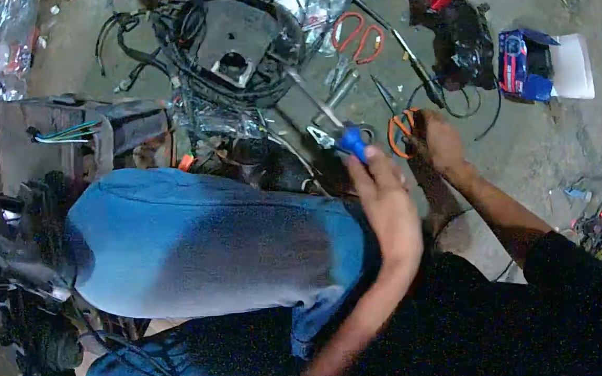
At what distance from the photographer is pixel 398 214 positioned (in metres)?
0.327

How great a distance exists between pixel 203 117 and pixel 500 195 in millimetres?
543

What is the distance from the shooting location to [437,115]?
0.573m

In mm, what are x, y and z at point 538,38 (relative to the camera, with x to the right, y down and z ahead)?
(536, -322, 517)

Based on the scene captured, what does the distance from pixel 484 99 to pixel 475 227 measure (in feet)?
1.028

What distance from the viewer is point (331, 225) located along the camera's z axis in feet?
1.221

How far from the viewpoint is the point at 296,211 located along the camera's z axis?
1.101 ft

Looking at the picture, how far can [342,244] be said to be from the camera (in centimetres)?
37.8

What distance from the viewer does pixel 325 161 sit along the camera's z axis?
2.056 ft

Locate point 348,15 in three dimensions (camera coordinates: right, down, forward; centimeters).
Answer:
(9.1, -33.7, 55.9)

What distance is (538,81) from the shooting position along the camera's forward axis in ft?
1.824

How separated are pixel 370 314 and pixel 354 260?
0.075m

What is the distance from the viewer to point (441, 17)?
568mm

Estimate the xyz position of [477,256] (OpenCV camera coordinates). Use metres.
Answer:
(0.439, 0.186, 0.713)

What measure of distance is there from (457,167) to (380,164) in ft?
0.765

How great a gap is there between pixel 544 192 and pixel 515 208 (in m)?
0.431

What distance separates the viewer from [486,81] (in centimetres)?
60.6
